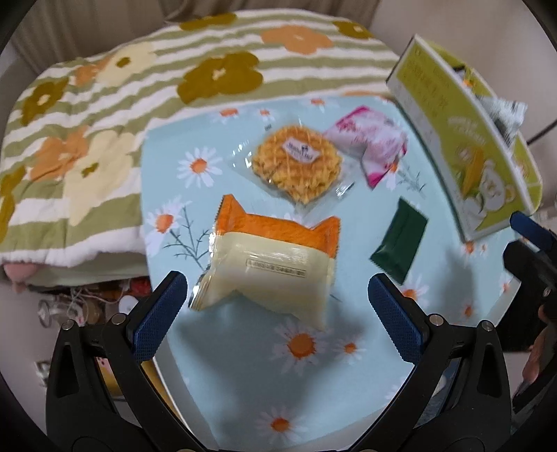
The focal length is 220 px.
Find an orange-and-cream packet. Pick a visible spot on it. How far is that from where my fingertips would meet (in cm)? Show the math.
Where the fingertips would meet: at (279, 269), depth ≈ 13.1 cm
Orange-and-cream packet: at (275, 257), depth ≈ 15.2 cm
Forward = object depth - fingertip depth = 15.2 - 13.1 = 2.1 cm
Right of the fingertips ≈ -0.3 cm
Down from the fingertips ≈ -0.3 cm
Straight-line distance = √(forward² + right² + down²) = √(2.1² + (-0.3)² + (-0.3)²) = 2.1 cm
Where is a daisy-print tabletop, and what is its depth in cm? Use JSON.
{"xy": [306, 382], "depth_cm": 16.3}
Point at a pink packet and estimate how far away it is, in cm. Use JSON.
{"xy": [372, 145], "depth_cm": 21.5}
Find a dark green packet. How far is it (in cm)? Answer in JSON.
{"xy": [400, 240], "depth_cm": 21.5}
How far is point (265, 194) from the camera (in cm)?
22.2
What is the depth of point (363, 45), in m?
0.699
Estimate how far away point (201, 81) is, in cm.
51.3
